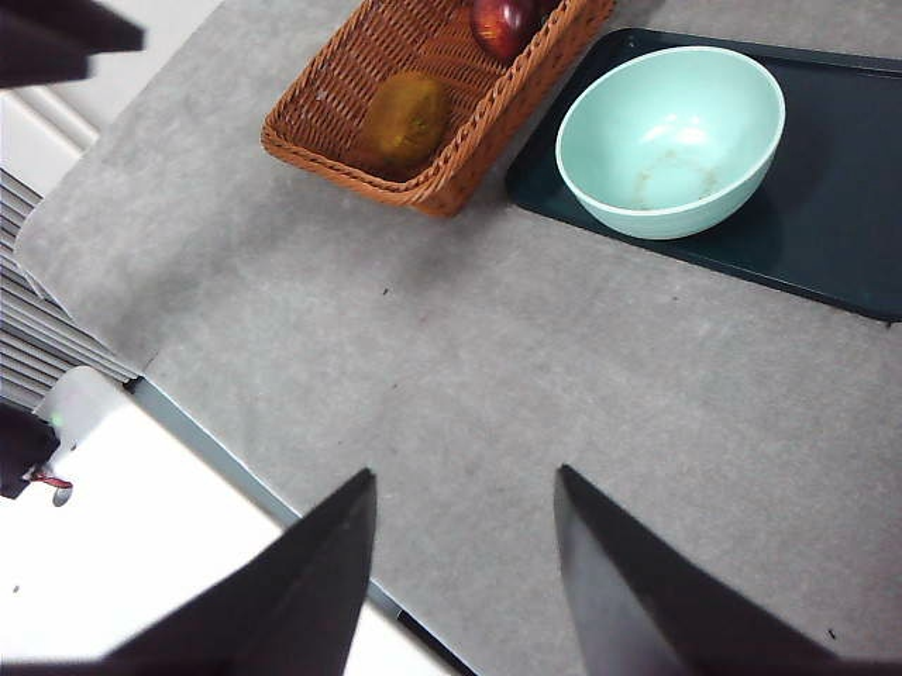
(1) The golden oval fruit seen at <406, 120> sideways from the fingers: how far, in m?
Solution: 0.039 left
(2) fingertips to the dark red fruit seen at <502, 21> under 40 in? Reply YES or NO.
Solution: YES
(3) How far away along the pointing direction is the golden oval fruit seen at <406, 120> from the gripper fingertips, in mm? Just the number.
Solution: 369
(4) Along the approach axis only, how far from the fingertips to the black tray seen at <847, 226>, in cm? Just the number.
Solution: 23.4
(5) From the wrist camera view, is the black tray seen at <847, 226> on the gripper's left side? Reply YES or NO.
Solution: NO
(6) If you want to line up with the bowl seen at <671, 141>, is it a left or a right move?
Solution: right
